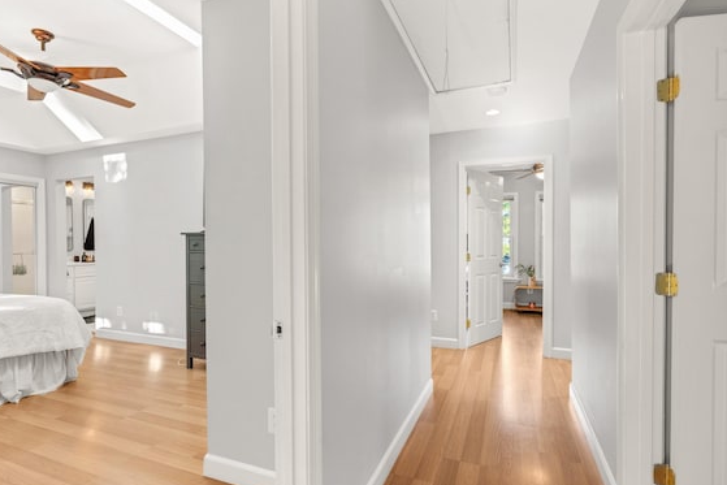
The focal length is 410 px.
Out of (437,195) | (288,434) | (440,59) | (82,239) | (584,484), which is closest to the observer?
(288,434)

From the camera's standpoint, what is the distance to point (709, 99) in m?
1.57

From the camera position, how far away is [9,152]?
534 centimetres

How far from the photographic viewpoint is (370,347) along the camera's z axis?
1.92 metres

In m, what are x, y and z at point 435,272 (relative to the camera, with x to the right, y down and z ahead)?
(0.83, 0.35, 4.83)

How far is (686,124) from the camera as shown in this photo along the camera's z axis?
1.59 metres

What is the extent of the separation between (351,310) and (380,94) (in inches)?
44.3

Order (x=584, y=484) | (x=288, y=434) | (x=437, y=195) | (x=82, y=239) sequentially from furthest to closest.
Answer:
(x=82, y=239) → (x=437, y=195) → (x=584, y=484) → (x=288, y=434)

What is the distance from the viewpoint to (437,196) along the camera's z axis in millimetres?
4838

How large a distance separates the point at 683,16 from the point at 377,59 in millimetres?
1294

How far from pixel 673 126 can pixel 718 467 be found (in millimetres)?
1319

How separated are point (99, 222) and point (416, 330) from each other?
4558 millimetres

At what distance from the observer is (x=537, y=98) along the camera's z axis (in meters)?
3.75

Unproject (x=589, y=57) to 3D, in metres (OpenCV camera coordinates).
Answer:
(1.35, -1.10, 2.51)

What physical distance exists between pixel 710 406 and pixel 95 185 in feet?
20.4

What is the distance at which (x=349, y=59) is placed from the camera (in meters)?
1.72

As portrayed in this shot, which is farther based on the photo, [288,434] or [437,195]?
[437,195]

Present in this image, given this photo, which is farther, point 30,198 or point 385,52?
point 30,198

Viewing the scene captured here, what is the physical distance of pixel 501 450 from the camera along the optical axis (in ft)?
7.87

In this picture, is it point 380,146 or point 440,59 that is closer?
point 380,146

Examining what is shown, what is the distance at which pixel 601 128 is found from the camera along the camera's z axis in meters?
2.19

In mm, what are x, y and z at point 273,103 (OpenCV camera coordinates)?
(-306, -472, 1403)

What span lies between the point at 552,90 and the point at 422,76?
128 cm
